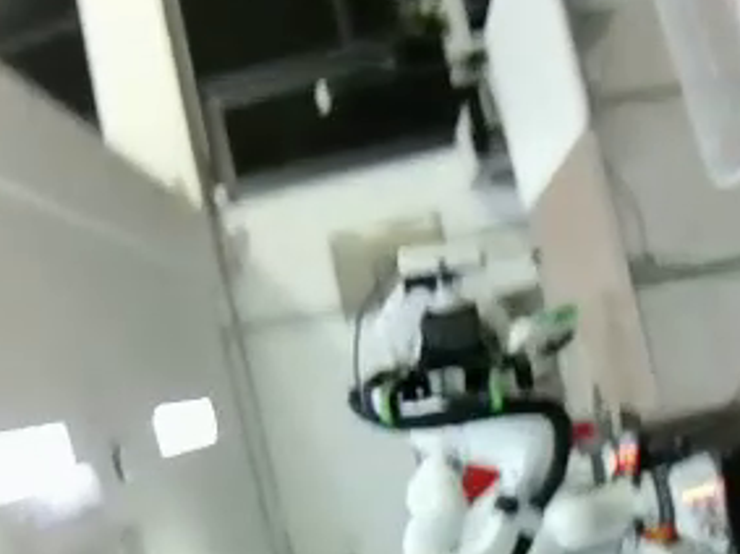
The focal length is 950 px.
- the surface at column 330, row 218 camera depth: 539 cm
- the surface at column 27, row 116 depth value: 350 cm
- the surface at column 362, row 48 z distance from camera: 534 cm
